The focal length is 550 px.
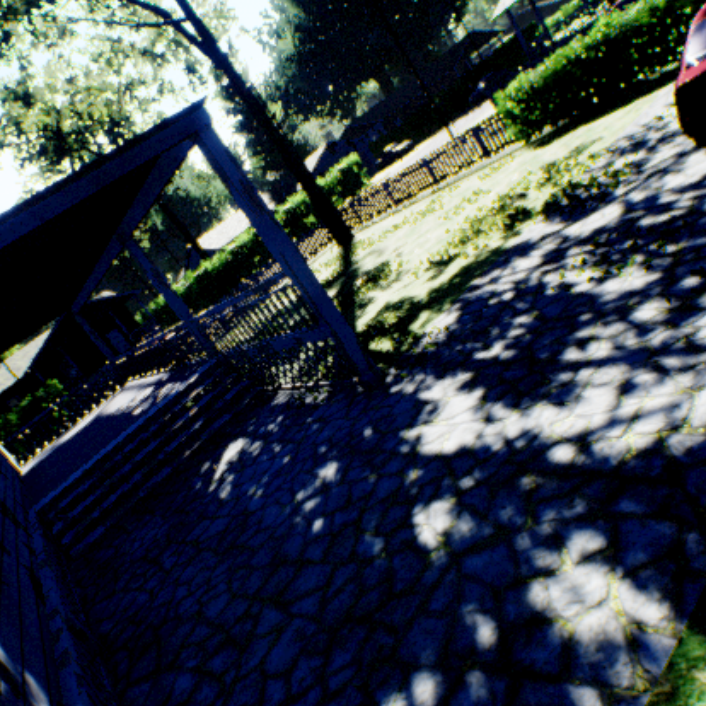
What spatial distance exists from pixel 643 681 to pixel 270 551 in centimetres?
374

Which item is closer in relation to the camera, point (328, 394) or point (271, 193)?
point (328, 394)

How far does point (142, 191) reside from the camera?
925 centimetres

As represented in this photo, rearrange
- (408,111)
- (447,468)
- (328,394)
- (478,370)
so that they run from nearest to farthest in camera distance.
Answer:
(447,468), (478,370), (328,394), (408,111)

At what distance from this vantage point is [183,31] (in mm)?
22086

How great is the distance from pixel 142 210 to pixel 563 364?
7679 mm

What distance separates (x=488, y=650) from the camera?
11.0 ft

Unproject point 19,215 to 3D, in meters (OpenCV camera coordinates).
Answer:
(-3.63, -1.49, 5.56)

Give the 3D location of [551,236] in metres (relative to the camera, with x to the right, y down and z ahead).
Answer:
(3.07, -1.83, 9.24)

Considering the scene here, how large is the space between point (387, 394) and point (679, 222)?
3.94m

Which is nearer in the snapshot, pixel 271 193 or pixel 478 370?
pixel 478 370

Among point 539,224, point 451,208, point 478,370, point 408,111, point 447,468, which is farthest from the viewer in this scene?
point 408,111

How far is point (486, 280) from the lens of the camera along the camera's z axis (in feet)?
30.2

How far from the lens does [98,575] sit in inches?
310

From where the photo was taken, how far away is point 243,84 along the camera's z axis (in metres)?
22.3

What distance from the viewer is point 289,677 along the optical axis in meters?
3.99

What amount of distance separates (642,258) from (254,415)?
666 cm

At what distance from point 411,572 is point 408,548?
0.93 ft

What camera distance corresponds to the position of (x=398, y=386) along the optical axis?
7.57 m

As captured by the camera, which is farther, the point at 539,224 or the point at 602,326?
the point at 539,224

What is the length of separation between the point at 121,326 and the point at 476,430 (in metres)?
43.0

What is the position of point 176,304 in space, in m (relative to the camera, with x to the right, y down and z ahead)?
(-3.86, -1.05, 11.48)

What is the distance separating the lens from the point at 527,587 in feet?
11.8
